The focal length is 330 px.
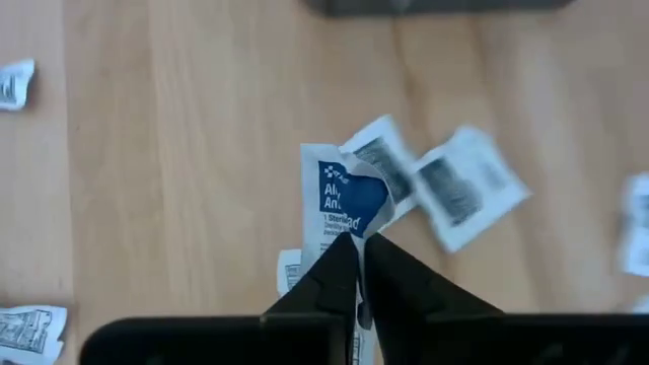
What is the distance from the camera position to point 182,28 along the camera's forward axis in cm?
18.8

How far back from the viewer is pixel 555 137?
0.611ft

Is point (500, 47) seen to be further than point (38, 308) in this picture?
Yes

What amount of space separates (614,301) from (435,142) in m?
0.125

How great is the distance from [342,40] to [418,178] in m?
0.092

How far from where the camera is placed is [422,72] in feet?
0.622

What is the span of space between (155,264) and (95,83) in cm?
10.6

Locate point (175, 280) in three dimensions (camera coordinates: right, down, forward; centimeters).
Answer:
(-7.6, 4.7, 16.4)

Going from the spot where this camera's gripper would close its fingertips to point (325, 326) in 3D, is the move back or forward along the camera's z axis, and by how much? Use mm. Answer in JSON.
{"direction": "back", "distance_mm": 75}

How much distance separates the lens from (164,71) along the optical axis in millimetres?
183

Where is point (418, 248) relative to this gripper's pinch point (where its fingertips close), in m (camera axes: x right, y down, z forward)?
(0.038, 0.014, 0.063)

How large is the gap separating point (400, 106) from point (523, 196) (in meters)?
0.083

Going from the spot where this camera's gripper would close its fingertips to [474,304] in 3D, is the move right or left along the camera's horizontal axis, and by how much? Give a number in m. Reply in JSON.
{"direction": "right", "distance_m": 0.017}

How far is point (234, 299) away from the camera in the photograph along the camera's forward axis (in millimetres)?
164

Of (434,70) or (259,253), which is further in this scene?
(434,70)

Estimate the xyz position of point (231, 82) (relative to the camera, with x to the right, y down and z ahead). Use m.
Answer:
(-0.054, -0.058, 0.183)

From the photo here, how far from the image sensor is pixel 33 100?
0.177 metres

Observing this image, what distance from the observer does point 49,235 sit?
16.5 centimetres

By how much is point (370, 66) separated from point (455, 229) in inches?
4.03

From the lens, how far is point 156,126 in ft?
0.582

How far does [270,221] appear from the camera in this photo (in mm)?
171

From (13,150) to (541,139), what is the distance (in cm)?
28.8

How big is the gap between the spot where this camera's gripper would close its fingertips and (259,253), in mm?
76

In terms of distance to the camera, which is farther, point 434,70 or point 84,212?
point 434,70

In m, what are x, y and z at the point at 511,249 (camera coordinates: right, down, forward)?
(0.098, 0.034, 0.174)
